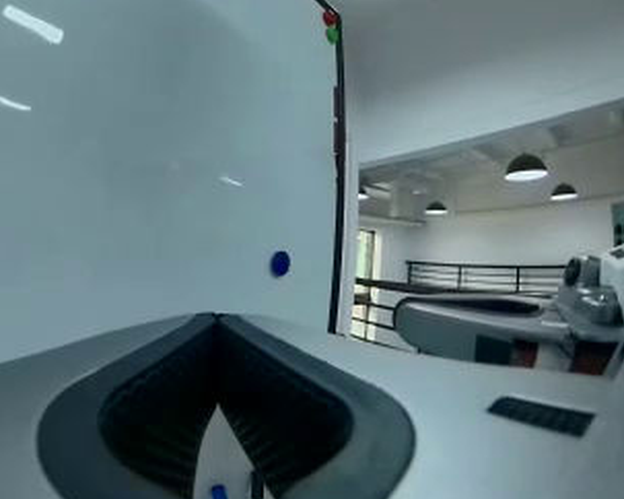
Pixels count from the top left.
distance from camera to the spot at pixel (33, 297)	17cm
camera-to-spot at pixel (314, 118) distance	43cm
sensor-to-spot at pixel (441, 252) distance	574cm
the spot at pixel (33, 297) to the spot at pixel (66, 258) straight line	4cm
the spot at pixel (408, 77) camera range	277cm
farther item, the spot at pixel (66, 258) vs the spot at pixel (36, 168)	the spot at pixel (66, 258)
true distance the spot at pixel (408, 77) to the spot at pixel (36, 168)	328cm
